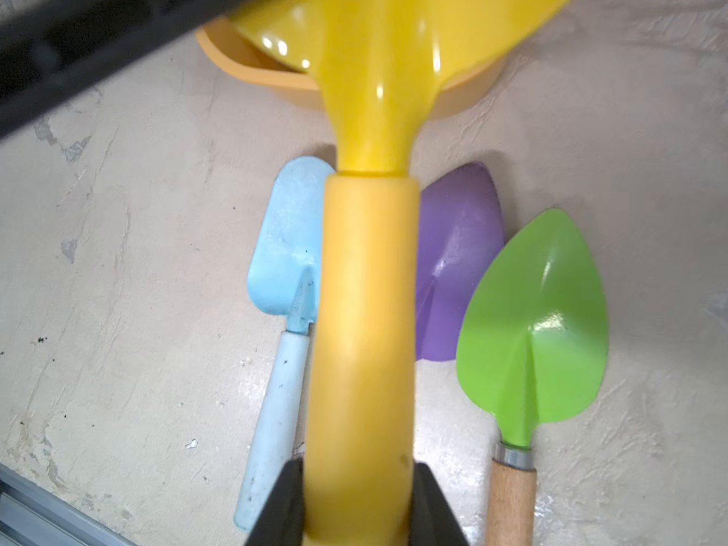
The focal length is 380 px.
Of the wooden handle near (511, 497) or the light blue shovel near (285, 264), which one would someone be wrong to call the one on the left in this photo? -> the wooden handle
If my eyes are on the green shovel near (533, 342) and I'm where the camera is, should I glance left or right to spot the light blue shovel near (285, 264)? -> left
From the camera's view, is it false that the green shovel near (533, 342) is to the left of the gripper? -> yes
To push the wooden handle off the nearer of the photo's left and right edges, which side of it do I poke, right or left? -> left
